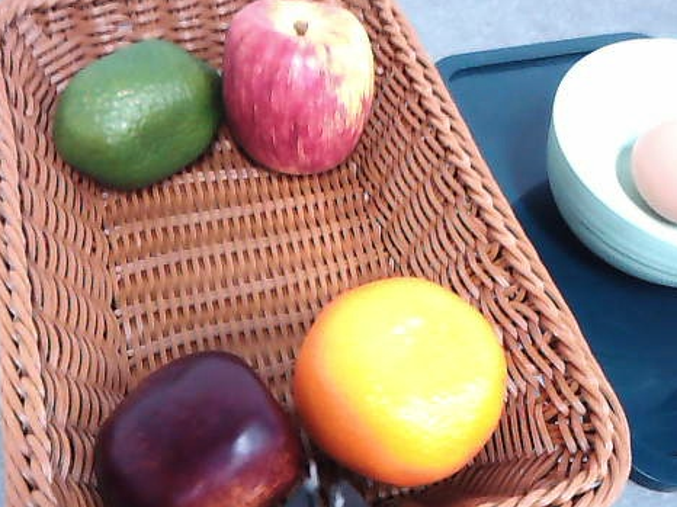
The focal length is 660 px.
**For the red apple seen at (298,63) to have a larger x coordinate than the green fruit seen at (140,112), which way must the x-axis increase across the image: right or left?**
right

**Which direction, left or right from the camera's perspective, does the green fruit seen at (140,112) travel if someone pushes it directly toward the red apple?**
right

